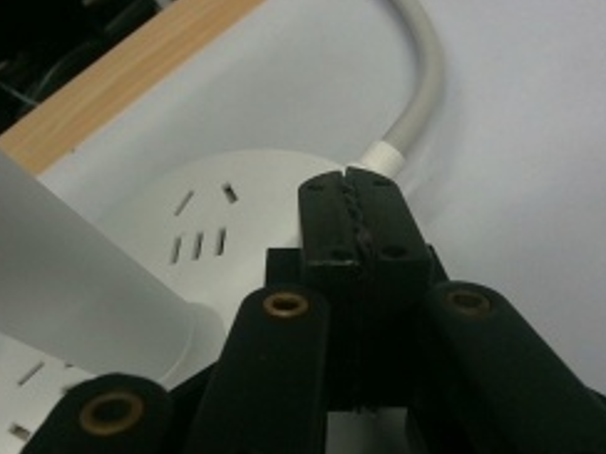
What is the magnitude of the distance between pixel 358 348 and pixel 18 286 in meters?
0.051

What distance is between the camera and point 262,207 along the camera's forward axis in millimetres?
130

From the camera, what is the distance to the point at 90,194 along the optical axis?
0.690ft

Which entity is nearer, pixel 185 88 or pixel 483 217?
pixel 483 217

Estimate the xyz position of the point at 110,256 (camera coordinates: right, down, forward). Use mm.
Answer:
(-32, 5, 90)

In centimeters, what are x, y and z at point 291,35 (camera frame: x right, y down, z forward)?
(-0.5, -7.6, 21.1)

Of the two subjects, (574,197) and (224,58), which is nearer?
(574,197)

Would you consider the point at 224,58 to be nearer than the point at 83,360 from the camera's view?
No

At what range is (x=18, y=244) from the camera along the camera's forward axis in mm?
74

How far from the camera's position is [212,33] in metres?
0.272

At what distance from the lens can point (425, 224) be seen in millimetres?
145

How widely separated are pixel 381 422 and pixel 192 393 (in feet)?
0.107

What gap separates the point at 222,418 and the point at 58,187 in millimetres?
196

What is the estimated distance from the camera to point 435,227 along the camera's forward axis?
144mm

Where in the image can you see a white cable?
(428, 70)

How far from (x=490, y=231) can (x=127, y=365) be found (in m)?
0.093

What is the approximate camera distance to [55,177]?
8.95 inches

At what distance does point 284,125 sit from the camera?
18.6 centimetres
